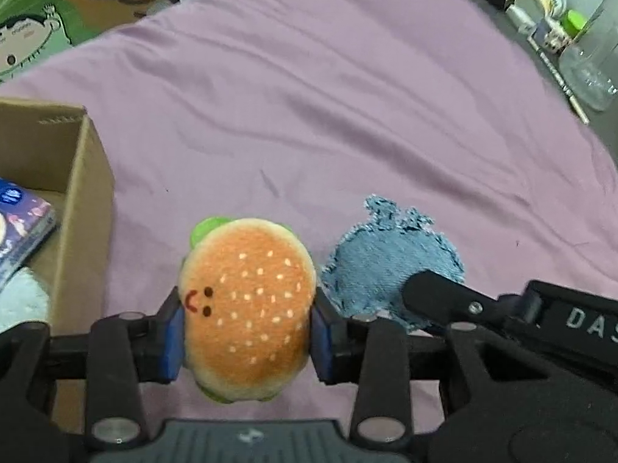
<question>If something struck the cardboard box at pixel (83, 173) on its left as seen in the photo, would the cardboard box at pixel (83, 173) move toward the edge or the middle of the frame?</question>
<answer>the middle</answer>
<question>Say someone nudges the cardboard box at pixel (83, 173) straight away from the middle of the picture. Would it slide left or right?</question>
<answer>left</answer>
